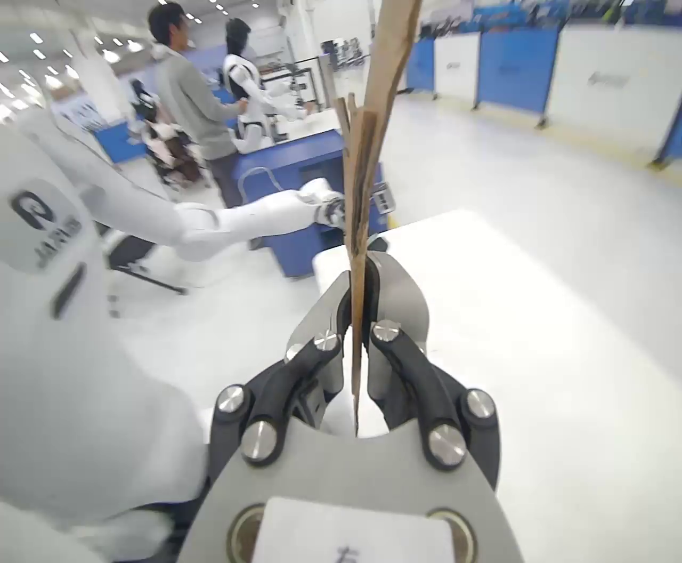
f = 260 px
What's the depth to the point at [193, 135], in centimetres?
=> Depth: 168.1 centimetres.
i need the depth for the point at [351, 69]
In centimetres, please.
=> Maybe 545.8 centimetres.
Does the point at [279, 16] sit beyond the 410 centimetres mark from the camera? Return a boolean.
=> True
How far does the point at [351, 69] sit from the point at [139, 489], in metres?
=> Somewhere around 6.908 metres.
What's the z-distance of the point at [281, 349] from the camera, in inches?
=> It's about 58.7 inches away.
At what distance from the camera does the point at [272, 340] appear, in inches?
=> Estimated at 60.9 inches.
